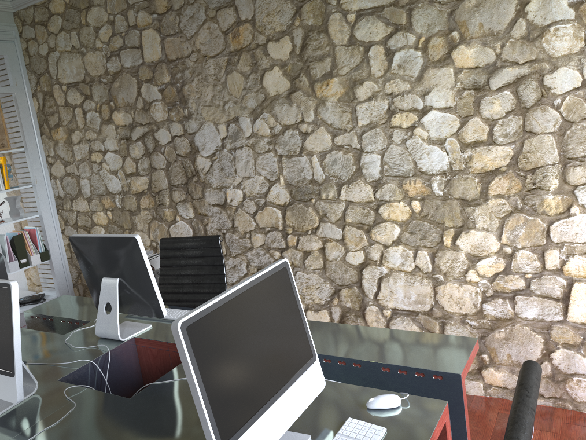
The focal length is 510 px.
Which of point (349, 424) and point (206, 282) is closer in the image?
point (349, 424)

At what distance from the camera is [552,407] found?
266cm

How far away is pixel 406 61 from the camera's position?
8.48ft

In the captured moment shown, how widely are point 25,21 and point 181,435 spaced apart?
380 centimetres

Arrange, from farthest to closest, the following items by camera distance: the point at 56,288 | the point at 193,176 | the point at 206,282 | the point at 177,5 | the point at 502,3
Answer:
1. the point at 56,288
2. the point at 193,176
3. the point at 177,5
4. the point at 206,282
5. the point at 502,3

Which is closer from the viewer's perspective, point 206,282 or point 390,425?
point 390,425

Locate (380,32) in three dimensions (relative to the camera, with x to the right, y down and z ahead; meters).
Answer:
(0.46, -0.97, 2.62)

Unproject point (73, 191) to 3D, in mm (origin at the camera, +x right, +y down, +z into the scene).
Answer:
(-1824, -239, 4252)

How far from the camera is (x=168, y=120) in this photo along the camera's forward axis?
11.6ft

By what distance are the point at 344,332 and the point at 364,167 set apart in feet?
3.49

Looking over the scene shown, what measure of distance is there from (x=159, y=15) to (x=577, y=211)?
275 cm

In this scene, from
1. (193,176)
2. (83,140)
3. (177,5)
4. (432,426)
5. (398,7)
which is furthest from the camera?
(83,140)

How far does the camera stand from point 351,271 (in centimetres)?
307

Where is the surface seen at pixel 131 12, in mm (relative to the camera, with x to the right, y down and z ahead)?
(-1116, -1428, 3453)

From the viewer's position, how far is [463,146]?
2558mm

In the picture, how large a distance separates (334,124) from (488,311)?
4.27ft

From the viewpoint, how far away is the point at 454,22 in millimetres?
2421

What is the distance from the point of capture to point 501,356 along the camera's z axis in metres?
2.72

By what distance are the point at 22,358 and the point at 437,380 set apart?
1.81 meters

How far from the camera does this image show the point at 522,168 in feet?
8.01

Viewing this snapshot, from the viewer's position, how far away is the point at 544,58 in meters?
2.28

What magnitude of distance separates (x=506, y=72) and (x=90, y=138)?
120 inches

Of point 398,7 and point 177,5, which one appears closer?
point 398,7
